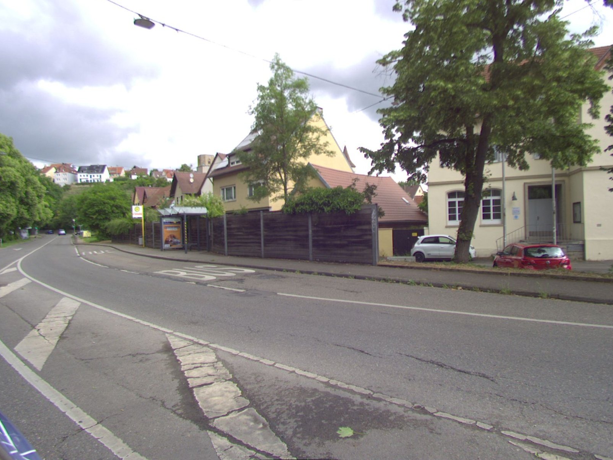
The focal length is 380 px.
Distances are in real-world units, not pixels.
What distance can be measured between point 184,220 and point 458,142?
61.4 feet

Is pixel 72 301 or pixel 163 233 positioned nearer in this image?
pixel 72 301

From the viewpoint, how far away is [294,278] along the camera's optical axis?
466 inches

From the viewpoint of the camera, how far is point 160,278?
521 inches

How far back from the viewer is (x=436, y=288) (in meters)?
9.11

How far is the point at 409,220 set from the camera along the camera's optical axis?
31.9 meters

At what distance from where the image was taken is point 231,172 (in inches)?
1385

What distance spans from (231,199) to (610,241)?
1116 inches

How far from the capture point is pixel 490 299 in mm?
7740

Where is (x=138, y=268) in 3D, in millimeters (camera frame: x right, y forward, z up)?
(-7409, 16683, -1655)

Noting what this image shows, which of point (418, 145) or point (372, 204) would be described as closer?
point (372, 204)

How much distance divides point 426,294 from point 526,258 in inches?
273

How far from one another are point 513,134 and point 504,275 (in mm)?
6471

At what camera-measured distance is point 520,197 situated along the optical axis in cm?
2290

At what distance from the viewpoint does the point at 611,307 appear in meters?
6.83

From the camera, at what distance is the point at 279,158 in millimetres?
16468

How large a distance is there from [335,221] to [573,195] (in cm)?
1572

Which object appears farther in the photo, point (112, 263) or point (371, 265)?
point (112, 263)

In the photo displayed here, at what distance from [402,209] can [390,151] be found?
20064 mm

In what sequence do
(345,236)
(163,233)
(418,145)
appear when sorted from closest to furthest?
(345,236)
(418,145)
(163,233)

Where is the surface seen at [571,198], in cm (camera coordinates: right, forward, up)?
(1502, 2198, 173)

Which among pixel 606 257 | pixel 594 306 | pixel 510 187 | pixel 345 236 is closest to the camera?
pixel 594 306

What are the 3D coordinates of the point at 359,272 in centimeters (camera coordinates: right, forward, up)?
(161, 1177, -126)
